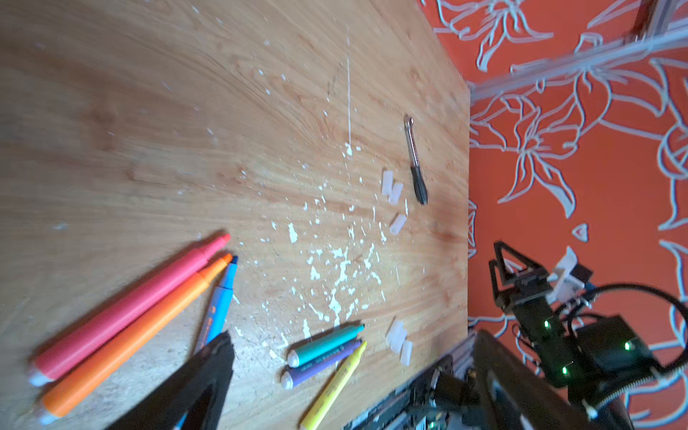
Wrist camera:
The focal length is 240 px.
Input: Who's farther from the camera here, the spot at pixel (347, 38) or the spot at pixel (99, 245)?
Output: That's the spot at pixel (347, 38).
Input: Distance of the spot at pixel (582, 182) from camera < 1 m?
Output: Yes.
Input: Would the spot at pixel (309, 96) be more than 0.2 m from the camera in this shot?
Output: Yes.
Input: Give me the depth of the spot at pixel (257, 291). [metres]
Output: Somewhere near 0.236 m.
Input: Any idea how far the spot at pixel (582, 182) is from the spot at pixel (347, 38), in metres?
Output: ~0.703 m
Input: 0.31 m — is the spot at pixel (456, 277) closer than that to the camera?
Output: No.
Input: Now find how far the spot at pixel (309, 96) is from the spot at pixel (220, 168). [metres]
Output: They're about 0.138 m apart.
